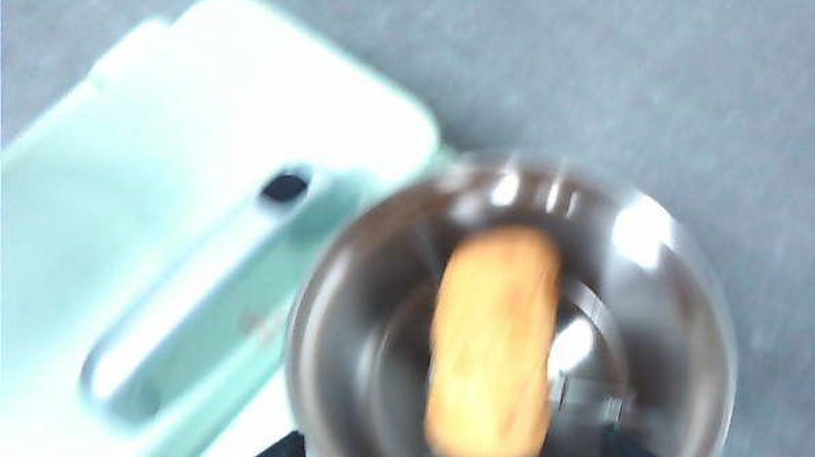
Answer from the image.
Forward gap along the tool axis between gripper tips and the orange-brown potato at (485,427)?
8.5 centimetres
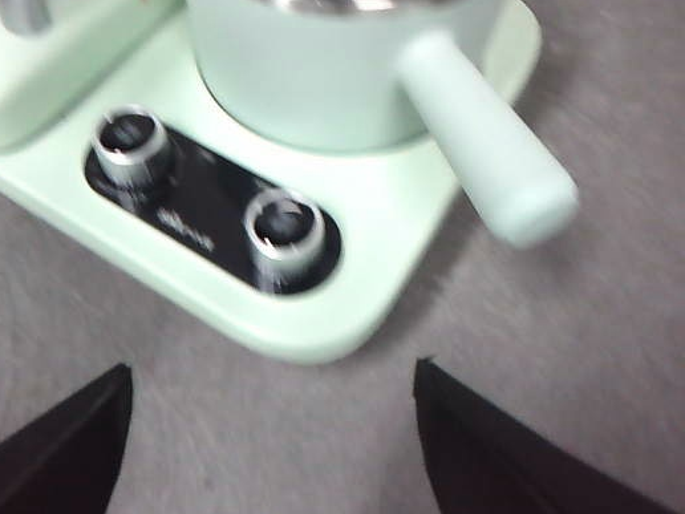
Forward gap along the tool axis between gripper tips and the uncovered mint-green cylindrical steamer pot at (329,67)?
14.9 centimetres
